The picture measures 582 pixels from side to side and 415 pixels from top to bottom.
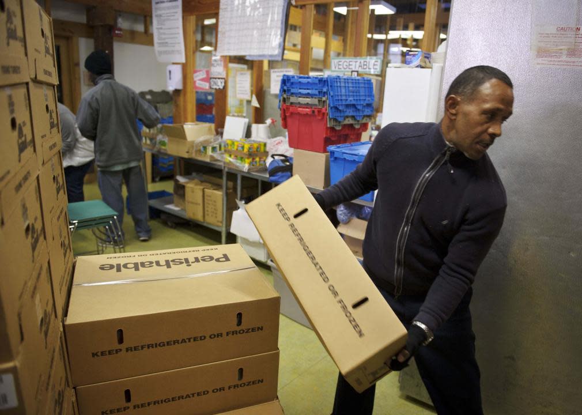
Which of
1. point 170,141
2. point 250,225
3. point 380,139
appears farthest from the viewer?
point 170,141

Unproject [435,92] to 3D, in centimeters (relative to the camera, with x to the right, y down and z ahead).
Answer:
(69, -54, 198)

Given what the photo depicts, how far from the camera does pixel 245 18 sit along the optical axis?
11.7 ft

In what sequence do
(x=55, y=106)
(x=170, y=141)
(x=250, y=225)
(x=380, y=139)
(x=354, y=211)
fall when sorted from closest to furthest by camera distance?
(x=55, y=106) < (x=380, y=139) < (x=354, y=211) < (x=250, y=225) < (x=170, y=141)

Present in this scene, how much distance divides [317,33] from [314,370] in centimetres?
387

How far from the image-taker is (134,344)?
1101mm

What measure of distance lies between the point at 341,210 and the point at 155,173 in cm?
424

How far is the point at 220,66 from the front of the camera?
4.07m

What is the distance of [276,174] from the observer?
303cm

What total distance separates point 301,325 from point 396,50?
13.2 feet

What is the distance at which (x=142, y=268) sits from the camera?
4.37 ft

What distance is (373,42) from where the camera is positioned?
206 inches

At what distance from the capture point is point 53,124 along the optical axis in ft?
3.82

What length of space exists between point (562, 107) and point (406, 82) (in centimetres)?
78

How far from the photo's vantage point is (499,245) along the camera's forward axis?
1723 millimetres

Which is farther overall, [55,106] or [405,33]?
[405,33]

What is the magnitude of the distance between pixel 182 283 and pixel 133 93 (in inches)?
111

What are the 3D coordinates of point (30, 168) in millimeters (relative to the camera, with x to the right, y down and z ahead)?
(-525, -79, 843)

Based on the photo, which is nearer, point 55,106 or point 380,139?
point 55,106

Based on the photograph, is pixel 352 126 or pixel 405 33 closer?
pixel 352 126

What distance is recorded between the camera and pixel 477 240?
50.3 inches

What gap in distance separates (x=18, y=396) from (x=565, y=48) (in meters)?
1.85

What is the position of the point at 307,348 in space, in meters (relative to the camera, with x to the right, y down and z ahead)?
(0.10, 0.83, 2.46)
